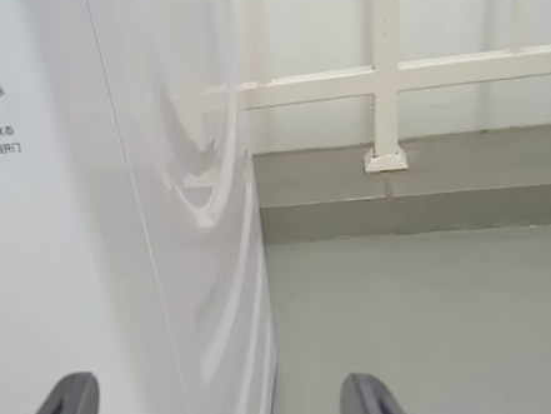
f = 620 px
> I'd like the distance from the camera to the spot at pixel 455,6.
In this image, the depth of the spot at pixel 455,6 is roughly 120.6 centimetres.
> Say how far the spot at pixel 455,6 is from the spot at pixel 236,384.
Taking depth into account, the spot at pixel 455,6 and the spot at pixel 236,384 are 91.1 centimetres apart.
> Let me check the distance from the spot at pixel 265,154 to the spot at pixel 456,59.
In the real scene, the spot at pixel 265,154 and the spot at pixel 456,59 are separated by 40.6 centimetres, point to point.
> Looking at this photo, what's the depth of the spot at pixel 70,303?
In this image, the depth of the spot at pixel 70,303 is roughly 26.2 centimetres.
> how far away is the spot at pixel 236,384 from the camera in this shot
The range from the camera to the spot at pixel 236,384 is 51.5 centimetres.
